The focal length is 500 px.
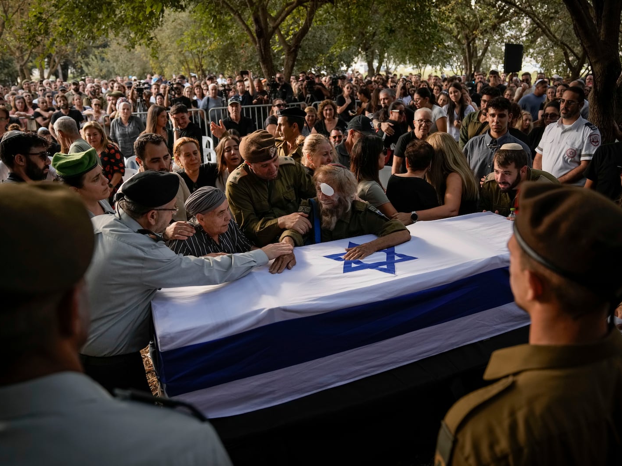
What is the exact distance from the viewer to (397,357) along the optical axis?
2.81 meters

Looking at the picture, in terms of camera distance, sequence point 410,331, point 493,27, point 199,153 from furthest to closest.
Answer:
1. point 493,27
2. point 199,153
3. point 410,331

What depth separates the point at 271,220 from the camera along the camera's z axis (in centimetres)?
355

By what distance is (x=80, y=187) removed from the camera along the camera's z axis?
3.36 meters

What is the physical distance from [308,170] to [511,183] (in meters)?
1.70

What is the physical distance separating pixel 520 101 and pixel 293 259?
31.2 ft

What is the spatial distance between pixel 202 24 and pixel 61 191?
14.8 meters

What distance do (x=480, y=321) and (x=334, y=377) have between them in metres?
1.00

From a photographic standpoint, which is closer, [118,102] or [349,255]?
[349,255]

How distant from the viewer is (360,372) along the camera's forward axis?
273 cm

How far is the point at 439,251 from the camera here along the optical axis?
3.11 m

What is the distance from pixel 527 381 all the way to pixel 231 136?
14.0ft

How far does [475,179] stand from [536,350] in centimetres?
336

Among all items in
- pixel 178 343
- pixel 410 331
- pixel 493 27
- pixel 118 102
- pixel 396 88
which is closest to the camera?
pixel 178 343

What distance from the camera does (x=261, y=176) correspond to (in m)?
3.72

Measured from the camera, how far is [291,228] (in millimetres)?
3354

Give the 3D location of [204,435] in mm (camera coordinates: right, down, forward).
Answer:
(-223, 423, 1048)

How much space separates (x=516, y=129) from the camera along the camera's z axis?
19.6 ft

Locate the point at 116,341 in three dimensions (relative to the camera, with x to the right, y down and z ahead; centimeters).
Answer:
(-99, 56, 256)

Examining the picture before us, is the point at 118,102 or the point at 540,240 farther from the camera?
the point at 118,102

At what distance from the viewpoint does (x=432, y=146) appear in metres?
4.24

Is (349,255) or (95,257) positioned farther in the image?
(349,255)

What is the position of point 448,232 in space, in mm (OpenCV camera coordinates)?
(954, -3, 3469)
